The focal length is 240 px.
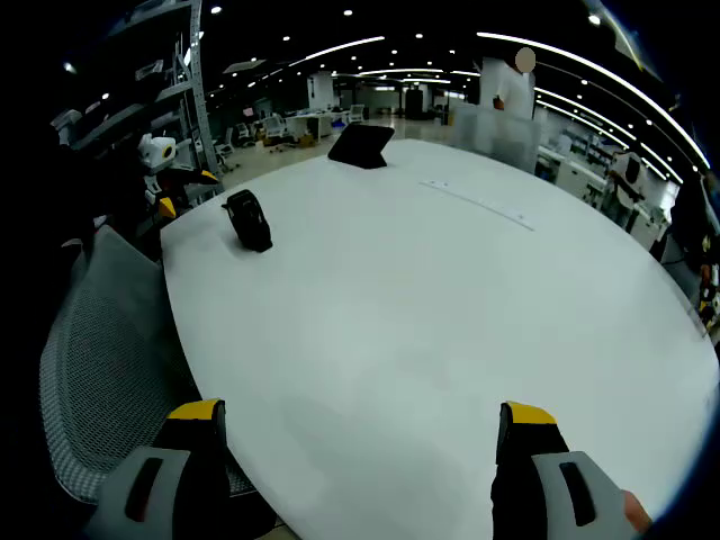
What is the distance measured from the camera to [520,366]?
0.19m

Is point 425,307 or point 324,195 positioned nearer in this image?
point 425,307

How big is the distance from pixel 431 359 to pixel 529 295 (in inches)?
6.60

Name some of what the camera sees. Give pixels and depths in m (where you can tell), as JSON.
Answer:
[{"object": "grey mesh chair", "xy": [102, 372]}, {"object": "tape measure", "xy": [249, 219], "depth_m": 0.333}]

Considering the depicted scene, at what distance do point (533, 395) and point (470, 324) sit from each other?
103 mm

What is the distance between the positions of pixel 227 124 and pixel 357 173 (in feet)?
19.41

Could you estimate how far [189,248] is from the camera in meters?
0.37

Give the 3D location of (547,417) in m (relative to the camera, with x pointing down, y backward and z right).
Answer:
(0.061, -0.072, 0.084)

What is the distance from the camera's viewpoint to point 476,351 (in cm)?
20.8

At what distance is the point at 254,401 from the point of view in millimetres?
179

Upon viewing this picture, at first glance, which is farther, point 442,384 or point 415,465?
point 442,384

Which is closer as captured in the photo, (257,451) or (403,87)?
(257,451)

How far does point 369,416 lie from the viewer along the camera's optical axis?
0.563 ft

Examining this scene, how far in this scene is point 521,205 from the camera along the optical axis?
0.43m

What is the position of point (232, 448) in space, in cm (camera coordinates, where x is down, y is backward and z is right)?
(14.0, -14.5, -11.2)

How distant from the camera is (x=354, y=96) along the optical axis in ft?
15.63

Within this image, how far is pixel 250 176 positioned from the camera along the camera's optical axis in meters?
2.63

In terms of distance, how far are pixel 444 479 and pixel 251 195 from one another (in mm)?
437
